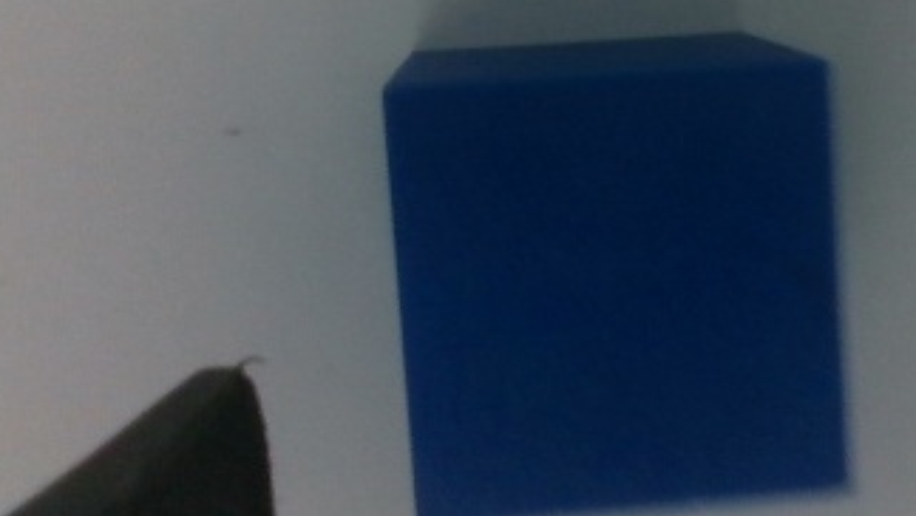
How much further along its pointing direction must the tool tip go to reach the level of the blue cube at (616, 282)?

About 1.1 inches along the axis.

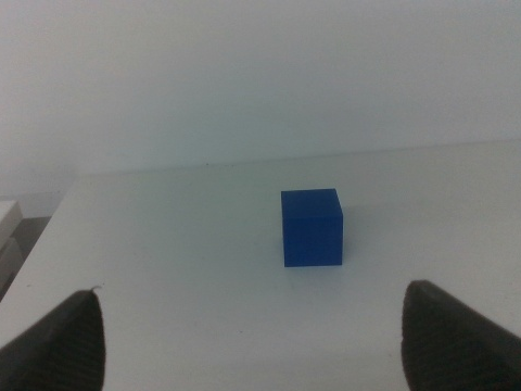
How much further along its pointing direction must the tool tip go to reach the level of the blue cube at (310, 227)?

About 10.5 inches along the axis.

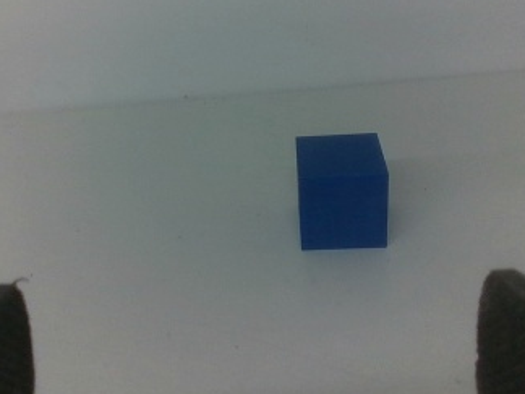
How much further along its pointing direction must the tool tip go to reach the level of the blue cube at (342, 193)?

About 10.5 inches along the axis.

